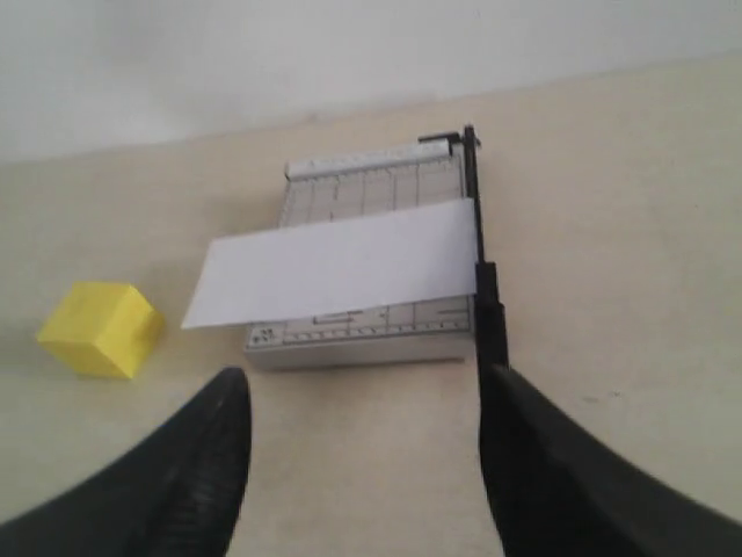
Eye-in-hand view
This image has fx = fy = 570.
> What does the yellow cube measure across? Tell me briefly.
Approximately 8 centimetres.
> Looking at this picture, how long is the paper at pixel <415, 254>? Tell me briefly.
Looks like 24 centimetres.
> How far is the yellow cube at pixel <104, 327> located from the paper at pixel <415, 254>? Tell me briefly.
Around 26 centimetres, point to point.
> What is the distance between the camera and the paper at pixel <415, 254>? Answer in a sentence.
I'd estimate 46 centimetres.
